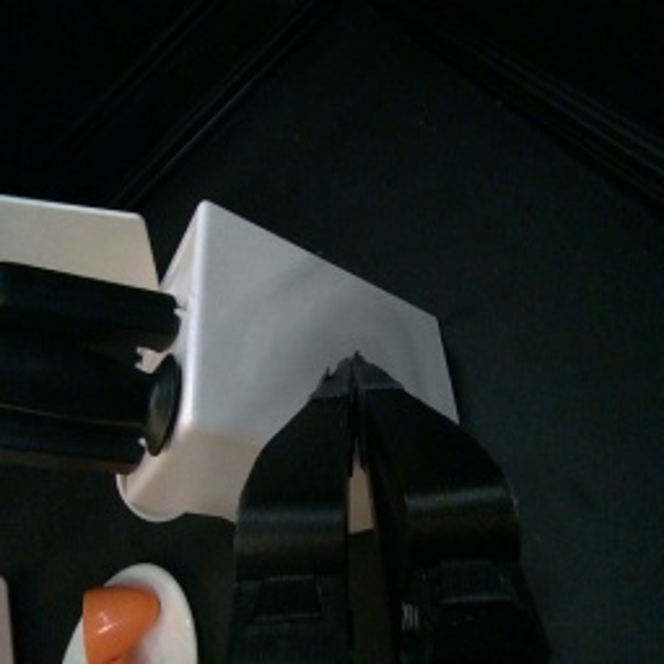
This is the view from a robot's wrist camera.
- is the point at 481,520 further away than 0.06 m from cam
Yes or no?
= yes
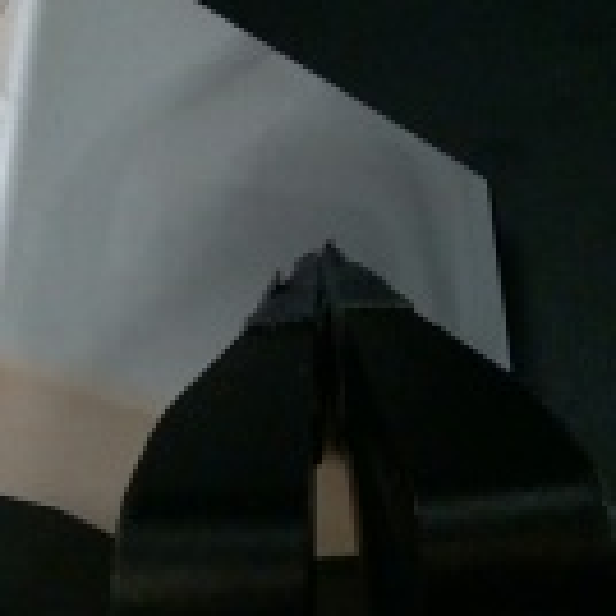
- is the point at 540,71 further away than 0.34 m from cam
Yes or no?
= no
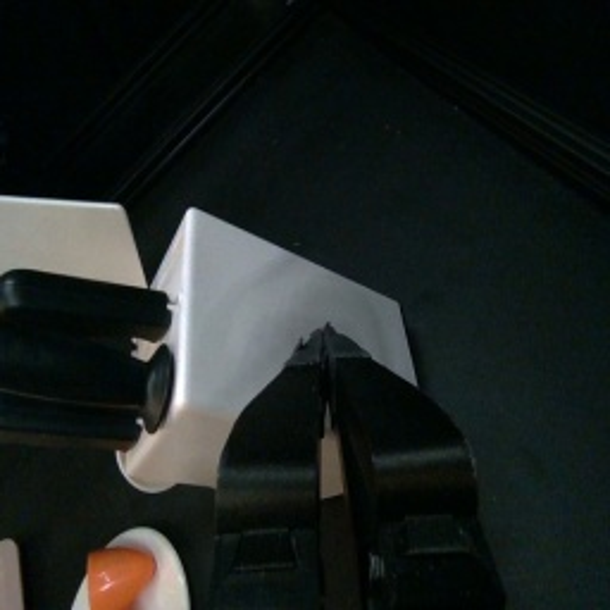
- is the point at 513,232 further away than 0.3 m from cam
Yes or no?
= no
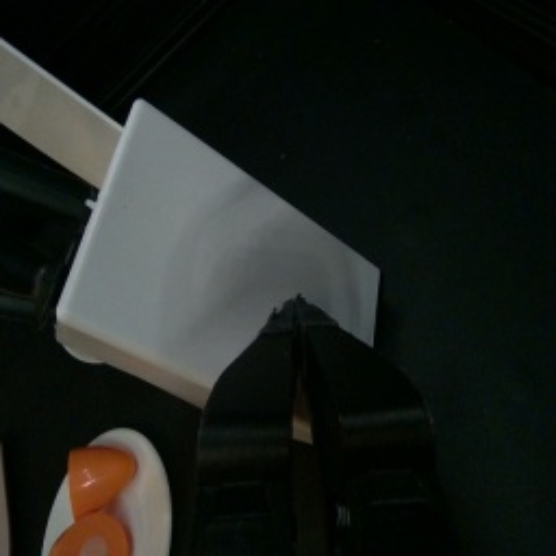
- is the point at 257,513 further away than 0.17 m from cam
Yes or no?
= no
